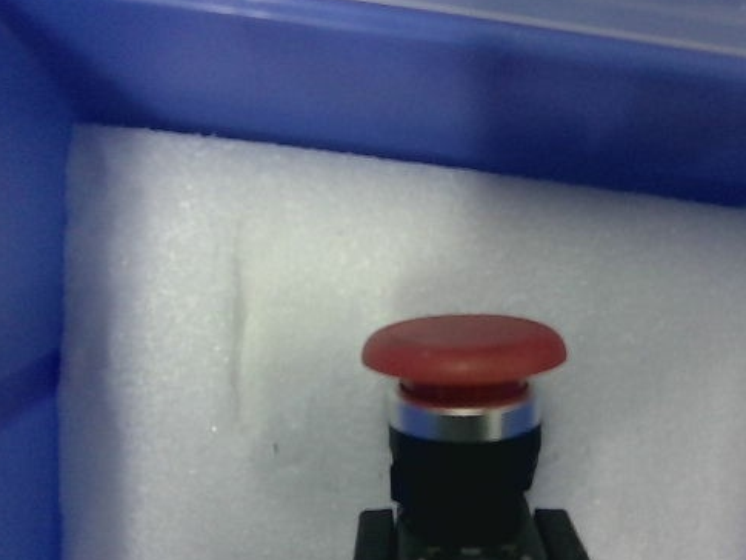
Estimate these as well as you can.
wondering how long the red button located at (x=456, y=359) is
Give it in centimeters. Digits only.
4.0
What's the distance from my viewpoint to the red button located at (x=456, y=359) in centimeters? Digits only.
13.2
